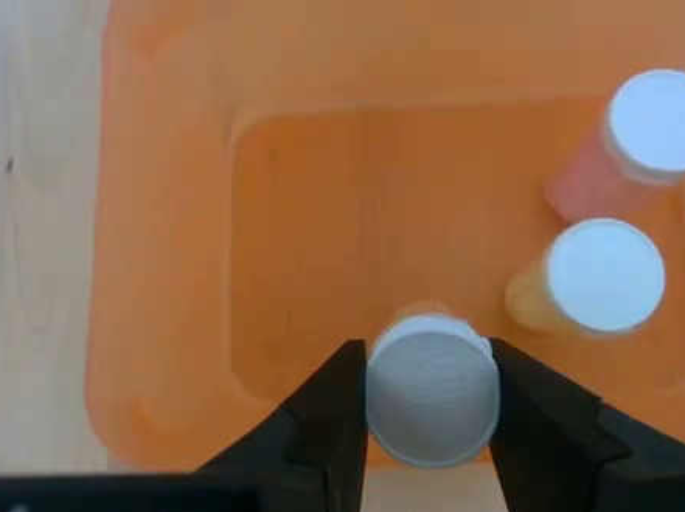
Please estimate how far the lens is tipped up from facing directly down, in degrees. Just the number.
14
